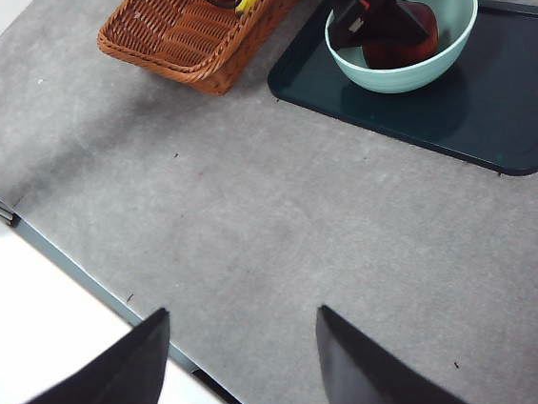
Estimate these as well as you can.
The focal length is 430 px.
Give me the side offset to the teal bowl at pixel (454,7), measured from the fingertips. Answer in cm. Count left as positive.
-17.9
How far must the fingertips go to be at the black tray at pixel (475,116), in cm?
32.1
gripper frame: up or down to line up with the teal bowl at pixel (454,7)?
up
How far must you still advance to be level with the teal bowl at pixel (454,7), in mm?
297
